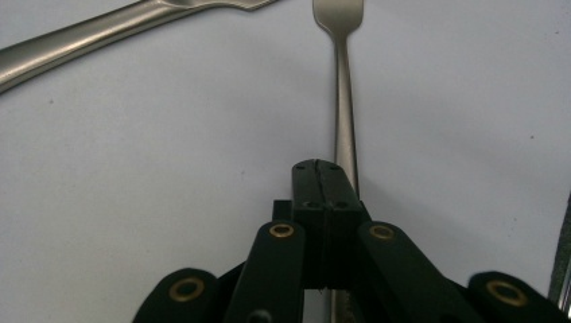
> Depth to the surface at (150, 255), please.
About 10.3 cm.
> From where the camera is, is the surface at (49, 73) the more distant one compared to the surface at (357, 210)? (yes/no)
Yes.
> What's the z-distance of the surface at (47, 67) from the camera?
About 11.8 cm.
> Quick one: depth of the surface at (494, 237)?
About 11.0 cm.
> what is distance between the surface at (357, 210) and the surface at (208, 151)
About 6.5 cm.
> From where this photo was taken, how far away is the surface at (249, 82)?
About 12.1 cm.
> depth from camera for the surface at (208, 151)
About 11.3 cm.
